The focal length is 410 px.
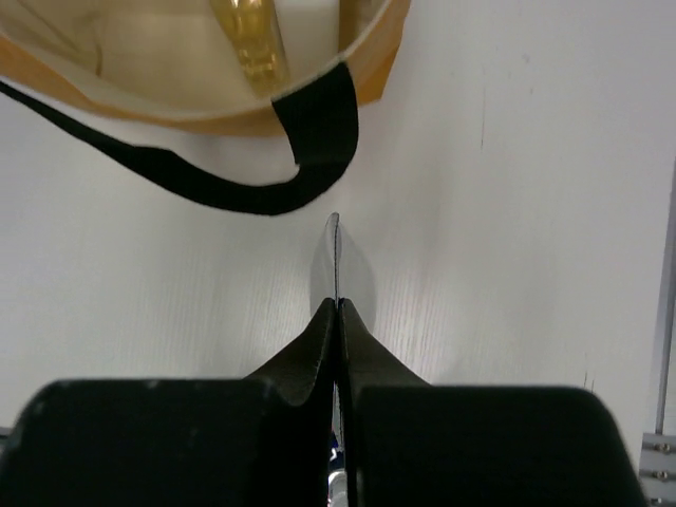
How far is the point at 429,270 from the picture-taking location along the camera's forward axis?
1.423ft

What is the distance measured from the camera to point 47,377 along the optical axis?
1.398 ft

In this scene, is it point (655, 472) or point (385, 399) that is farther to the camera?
point (655, 472)

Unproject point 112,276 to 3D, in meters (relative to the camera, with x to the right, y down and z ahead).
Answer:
(-0.242, 0.021, 0.430)

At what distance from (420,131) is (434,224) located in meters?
0.100

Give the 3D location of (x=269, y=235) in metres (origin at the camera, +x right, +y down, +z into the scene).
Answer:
(-0.076, -0.023, 0.433)

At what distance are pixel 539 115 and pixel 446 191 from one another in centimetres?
13.0

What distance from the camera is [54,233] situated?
1.409 feet

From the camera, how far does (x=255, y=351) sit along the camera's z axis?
0.431 m

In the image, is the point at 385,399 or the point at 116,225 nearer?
the point at 385,399

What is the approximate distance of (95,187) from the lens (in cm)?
43.2

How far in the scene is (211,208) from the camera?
433 mm

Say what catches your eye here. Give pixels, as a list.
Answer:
- slim clear bottle (336, 248)
- black loop handle (306, 136)

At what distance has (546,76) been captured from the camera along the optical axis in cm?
43.9

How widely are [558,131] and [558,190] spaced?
0.064 metres

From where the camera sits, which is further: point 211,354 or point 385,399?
point 211,354

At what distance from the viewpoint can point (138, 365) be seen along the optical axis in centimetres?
42.8

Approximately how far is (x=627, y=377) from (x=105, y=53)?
645 mm
